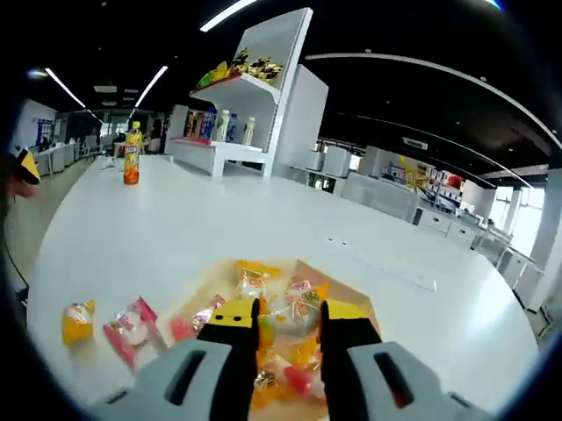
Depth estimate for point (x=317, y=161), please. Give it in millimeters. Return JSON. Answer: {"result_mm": 2539}
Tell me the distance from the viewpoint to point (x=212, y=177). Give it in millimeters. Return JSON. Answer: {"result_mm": 793}
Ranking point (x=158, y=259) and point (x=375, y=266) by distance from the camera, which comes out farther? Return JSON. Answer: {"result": "point (x=375, y=266)"}
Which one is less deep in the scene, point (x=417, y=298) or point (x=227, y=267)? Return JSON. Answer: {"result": "point (x=227, y=267)"}
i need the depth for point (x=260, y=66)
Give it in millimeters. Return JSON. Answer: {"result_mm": 761}
